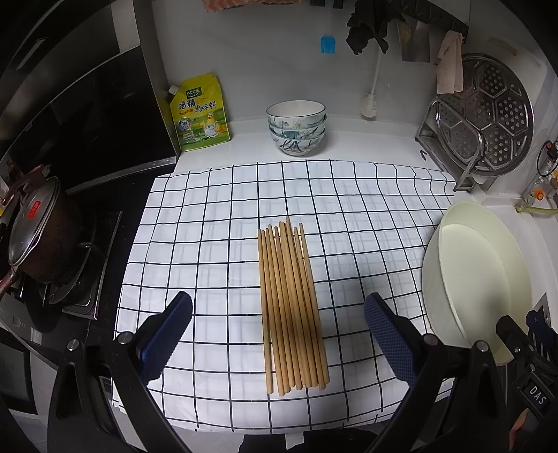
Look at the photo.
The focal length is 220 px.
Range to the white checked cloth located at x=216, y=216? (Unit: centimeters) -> 34.8 centimeters
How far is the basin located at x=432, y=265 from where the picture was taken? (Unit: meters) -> 0.236 meters
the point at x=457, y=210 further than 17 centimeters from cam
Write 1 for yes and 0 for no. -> 1
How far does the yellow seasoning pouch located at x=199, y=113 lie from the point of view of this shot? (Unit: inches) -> 16.2 inches
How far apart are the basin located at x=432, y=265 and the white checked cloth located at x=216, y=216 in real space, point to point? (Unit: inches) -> 13.5 inches
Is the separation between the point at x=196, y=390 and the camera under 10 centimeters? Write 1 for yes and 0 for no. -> 0
